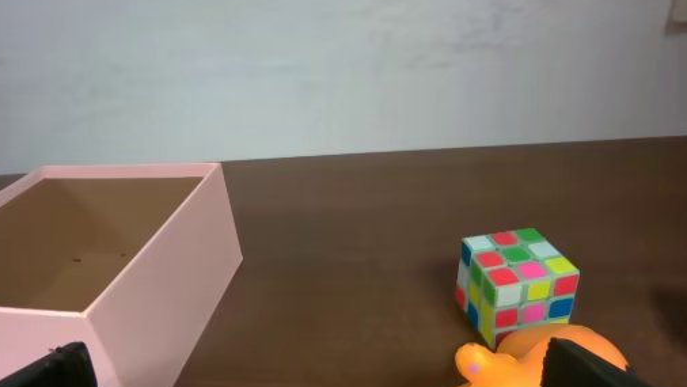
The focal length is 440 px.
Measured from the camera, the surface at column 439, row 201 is 19.6 inches away.
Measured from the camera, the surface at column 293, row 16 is 21.5 inches away.
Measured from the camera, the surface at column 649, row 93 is 22.8 inches away.
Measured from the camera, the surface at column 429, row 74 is 22.6 inches away.
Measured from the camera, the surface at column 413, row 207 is 19.4 inches away.
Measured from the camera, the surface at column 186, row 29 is 21.9 inches away.
